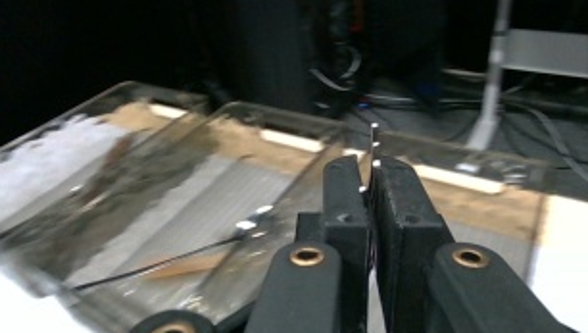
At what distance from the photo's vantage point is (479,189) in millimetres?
372

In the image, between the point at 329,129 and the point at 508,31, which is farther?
the point at 508,31

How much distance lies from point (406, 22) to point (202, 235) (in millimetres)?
1405

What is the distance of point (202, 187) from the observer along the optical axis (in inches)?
19.30

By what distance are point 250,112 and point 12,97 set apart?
31.55 inches

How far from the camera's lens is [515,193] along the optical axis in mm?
351

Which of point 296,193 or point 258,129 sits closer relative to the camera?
point 296,193

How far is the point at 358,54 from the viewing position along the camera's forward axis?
178.0 centimetres

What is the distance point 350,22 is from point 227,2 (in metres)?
0.527

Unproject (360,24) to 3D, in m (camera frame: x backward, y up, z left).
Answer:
(-1.750, 0.606, -0.284)

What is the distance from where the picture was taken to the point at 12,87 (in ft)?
3.287

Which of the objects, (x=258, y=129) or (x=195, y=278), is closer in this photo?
(x=195, y=278)

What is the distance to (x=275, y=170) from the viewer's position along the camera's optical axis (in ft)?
1.628

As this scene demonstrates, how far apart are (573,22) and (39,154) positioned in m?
1.681

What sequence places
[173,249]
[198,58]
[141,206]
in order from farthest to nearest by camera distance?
[198,58] → [141,206] → [173,249]

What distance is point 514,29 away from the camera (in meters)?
1.421

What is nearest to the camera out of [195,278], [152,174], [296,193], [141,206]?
[296,193]

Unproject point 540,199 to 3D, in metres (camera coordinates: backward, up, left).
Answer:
(-0.336, -0.027, -0.207)

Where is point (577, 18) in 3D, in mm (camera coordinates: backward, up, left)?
(-1415, 533, -1019)

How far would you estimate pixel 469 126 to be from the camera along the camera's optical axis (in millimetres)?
1617

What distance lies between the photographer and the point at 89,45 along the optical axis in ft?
3.737

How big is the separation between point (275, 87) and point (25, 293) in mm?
1247

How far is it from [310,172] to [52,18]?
0.968 m
